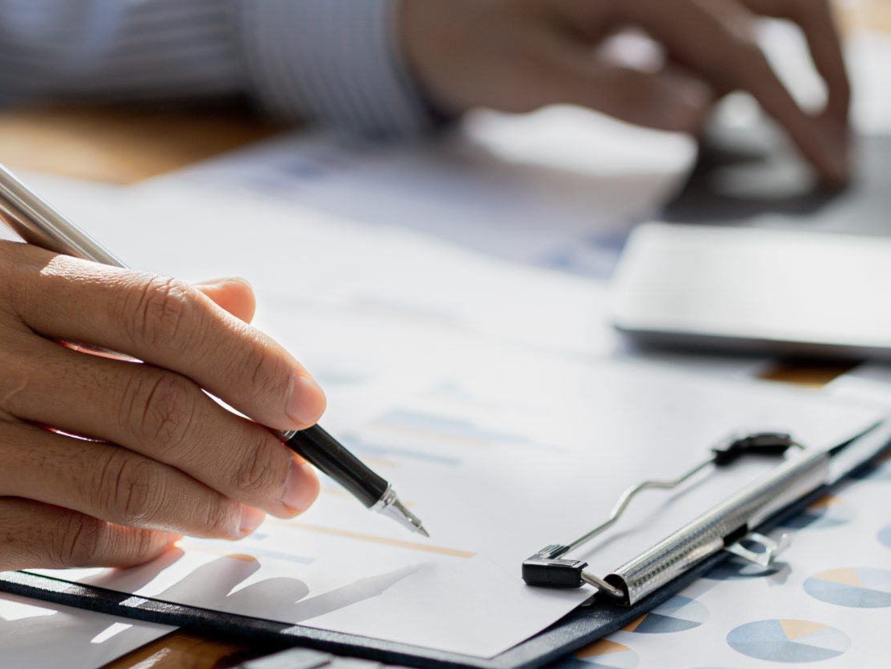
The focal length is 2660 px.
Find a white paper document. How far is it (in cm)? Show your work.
Location: (476, 479)
Edges: (80, 579), (872, 405)
Size in the image = sqrt((872 - 80)^2 + (579 - 405)^2) = 811 px
True size ≈ 18.7 cm
Distance from the camera = focal length * true size / size in the image = 2660 * 18.7 / 811 = 61.3 cm
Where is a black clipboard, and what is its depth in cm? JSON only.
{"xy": [378, 649], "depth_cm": 53.0}
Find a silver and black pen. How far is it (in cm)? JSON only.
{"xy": [78, 242], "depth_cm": 57.8}
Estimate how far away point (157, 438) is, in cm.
55.9
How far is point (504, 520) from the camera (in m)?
0.588
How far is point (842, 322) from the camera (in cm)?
69.8
